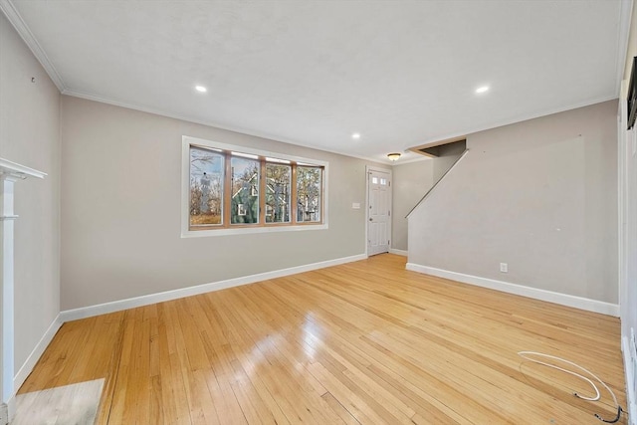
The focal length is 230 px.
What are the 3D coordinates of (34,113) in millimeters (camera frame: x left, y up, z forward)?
(2298, 797, 1829)

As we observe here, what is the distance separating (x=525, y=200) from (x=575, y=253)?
820mm

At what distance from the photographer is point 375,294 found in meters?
3.25

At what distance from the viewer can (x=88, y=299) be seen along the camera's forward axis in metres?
2.51

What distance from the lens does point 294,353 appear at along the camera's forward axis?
1903 millimetres

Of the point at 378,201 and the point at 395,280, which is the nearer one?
the point at 395,280

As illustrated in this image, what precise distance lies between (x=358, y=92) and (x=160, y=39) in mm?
1771

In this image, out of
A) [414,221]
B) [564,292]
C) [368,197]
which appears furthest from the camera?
[368,197]

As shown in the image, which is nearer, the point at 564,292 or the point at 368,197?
the point at 564,292

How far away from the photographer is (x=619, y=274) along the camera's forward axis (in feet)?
8.14

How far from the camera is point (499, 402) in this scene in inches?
55.9

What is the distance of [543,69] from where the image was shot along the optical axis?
2.03m

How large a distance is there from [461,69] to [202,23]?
2.12m

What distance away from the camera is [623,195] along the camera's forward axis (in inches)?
87.2

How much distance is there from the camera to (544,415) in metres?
1.33

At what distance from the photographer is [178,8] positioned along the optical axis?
143 cm

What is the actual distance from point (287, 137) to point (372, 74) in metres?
2.13

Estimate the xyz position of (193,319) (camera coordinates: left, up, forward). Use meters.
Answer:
(1.37, -1.18, 2.47)

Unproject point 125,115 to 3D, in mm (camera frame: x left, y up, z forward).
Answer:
(2310, 1158, 2713)

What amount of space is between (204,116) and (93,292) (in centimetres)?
246

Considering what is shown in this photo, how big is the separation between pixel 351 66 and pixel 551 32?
1419 millimetres

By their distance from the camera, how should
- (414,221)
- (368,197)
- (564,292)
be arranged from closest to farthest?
(564,292) < (414,221) < (368,197)

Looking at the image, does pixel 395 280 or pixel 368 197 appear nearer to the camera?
pixel 395 280
